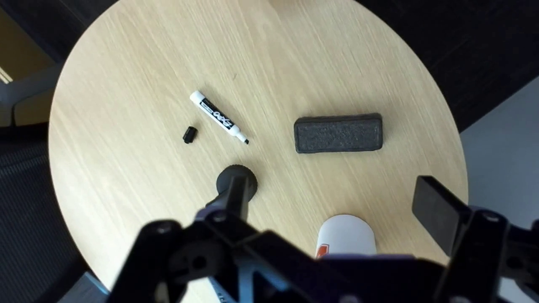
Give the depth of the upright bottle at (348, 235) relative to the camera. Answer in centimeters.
Depth: 45 cm.
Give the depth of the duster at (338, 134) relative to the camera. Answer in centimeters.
Depth: 44 cm.
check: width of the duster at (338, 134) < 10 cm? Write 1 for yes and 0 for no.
1
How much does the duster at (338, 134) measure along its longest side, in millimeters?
Somewhere around 123 mm.
